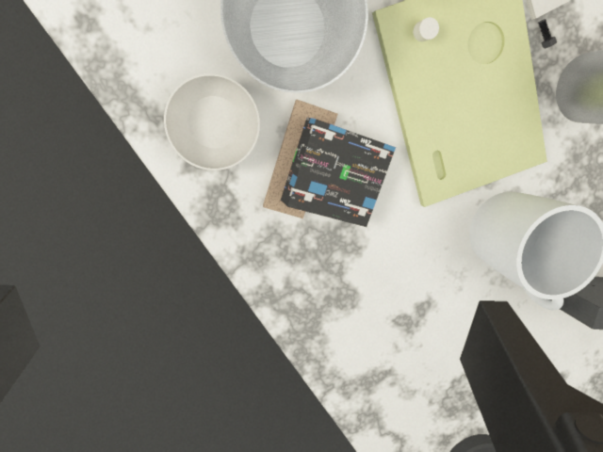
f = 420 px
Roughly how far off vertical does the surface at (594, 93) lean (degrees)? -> 1
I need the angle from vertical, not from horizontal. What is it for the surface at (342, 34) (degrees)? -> 29
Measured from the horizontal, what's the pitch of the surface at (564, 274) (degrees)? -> 89
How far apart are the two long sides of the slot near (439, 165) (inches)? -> 0.4
